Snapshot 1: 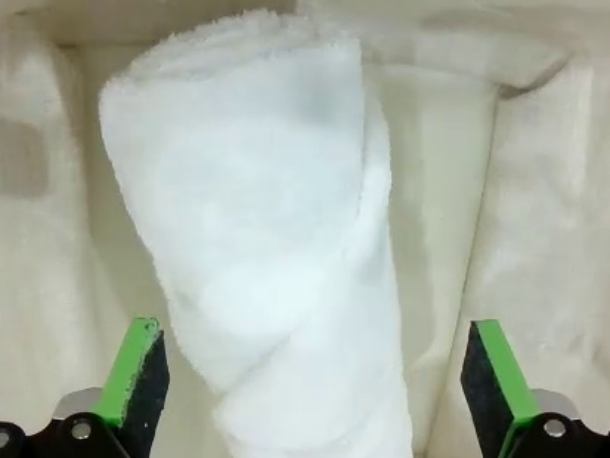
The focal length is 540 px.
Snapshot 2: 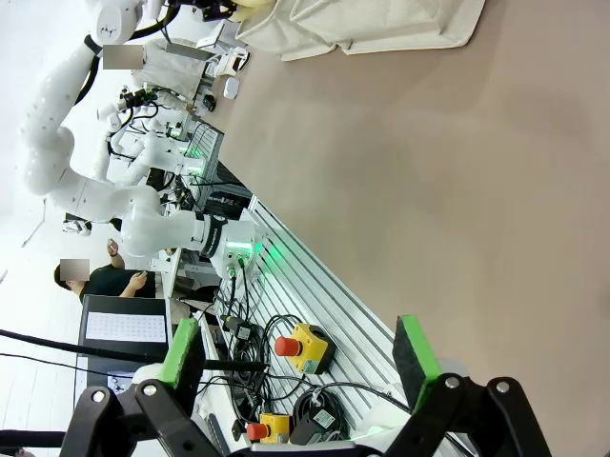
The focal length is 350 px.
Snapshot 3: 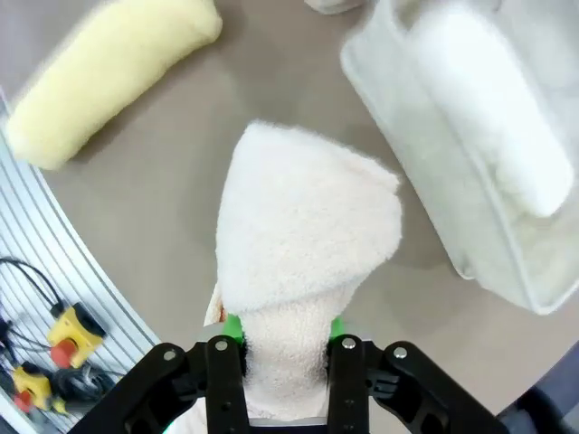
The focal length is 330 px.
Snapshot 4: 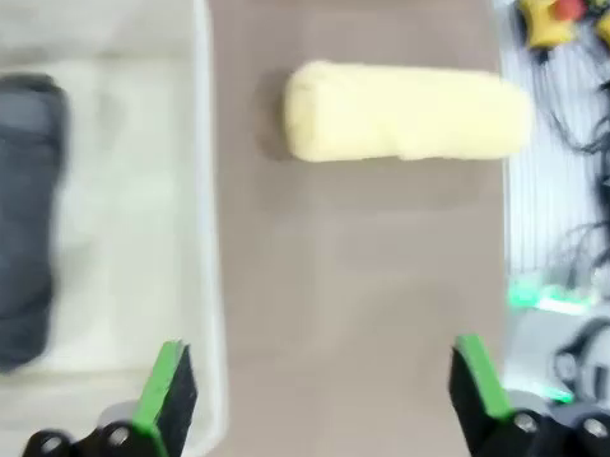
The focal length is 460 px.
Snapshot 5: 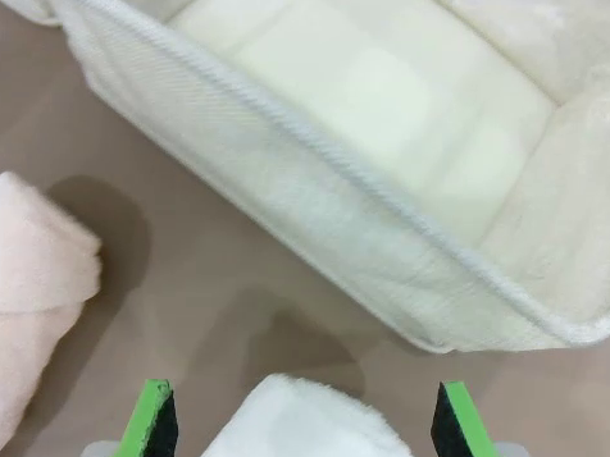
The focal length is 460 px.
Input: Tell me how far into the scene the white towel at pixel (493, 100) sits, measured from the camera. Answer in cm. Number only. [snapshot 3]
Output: 21.2
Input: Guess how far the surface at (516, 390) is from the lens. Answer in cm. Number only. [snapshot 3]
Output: 37.4
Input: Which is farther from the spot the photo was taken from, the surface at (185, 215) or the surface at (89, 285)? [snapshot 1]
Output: surface at (89, 285)
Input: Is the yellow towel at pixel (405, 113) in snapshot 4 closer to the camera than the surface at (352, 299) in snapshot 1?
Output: no
